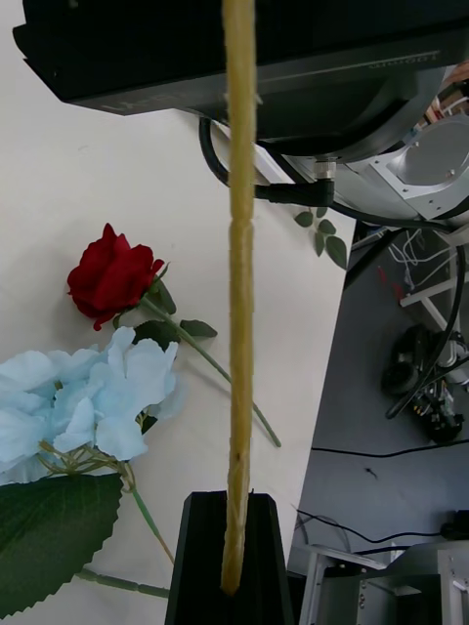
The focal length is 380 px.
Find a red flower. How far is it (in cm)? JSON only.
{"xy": [109, 276], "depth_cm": 31.6}
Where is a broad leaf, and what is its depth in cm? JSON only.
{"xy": [195, 328], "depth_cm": 43.2}
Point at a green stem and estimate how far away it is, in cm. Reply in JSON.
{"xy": [146, 300], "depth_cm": 37.6}
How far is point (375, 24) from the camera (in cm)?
6.8
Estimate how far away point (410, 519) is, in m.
1.883
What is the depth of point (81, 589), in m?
0.279
